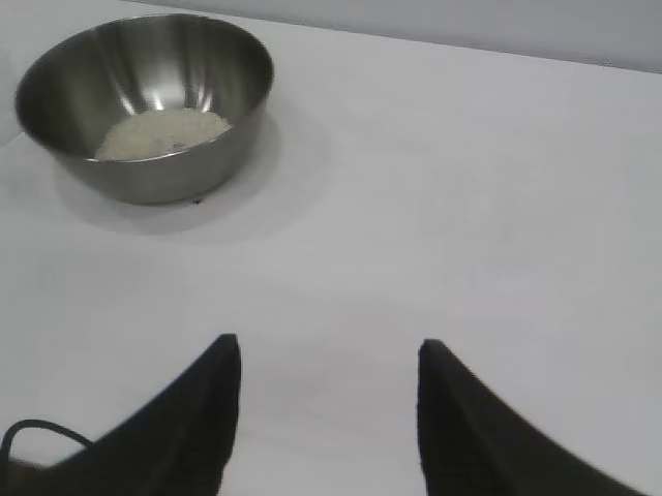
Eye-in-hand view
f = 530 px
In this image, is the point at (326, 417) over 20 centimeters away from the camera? yes
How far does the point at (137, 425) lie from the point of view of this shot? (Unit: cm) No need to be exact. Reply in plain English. It's 8 centimeters away.
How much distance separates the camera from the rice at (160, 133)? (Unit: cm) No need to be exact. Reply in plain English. It's about 48 centimeters away.
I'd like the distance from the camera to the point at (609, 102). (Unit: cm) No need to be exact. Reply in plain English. It's 53 centimeters away.
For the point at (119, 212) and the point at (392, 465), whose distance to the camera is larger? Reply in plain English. The point at (119, 212), I'd say.
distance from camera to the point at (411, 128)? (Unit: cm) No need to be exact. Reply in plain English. It's 51 centimeters away.
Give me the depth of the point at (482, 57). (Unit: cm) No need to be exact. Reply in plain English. It's about 59 centimeters away.
